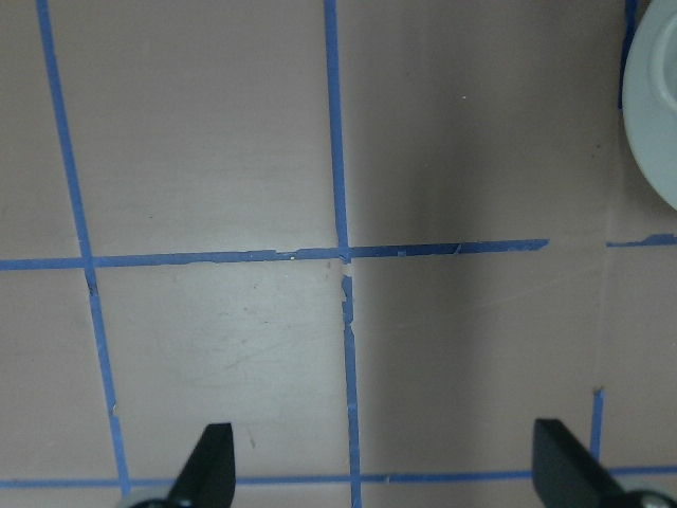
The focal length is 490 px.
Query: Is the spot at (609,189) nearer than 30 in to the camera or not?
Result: Yes.
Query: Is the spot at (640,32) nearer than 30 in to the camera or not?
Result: Yes.
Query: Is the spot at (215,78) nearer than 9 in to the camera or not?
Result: No.
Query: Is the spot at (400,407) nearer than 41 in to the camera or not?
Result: Yes.
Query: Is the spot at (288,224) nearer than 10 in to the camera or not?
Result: No.
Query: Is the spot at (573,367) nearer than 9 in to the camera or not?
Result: No.
